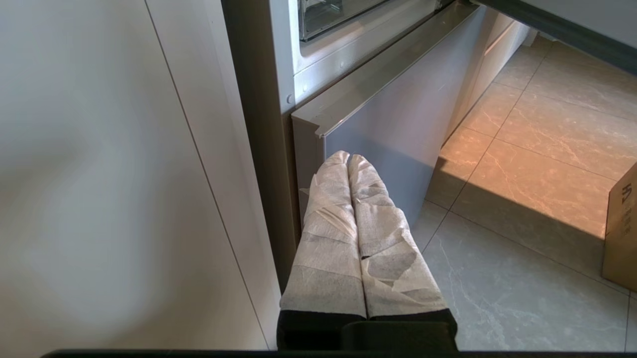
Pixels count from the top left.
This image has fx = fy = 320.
Question: Report the depth value at the spot at pixel (523,181).
Answer: 1.36 m

Question: What's the depth to the spot at pixel (452,149)?
Answer: 1.51 m

Question: What's the depth to the spot at pixel (266,284)?
Answer: 0.57 m

Question: From this vantage point, how far off is the spot at pixel (192,259)?
Answer: 0.38 m

Question: Who is nearer to the camera, the spot at pixel (104,105) or the spot at pixel (599,181)?
Answer: The spot at pixel (104,105)

Question: At what distance from the camera does the spot at pixel (540,112) appear?
Answer: 1.70 m

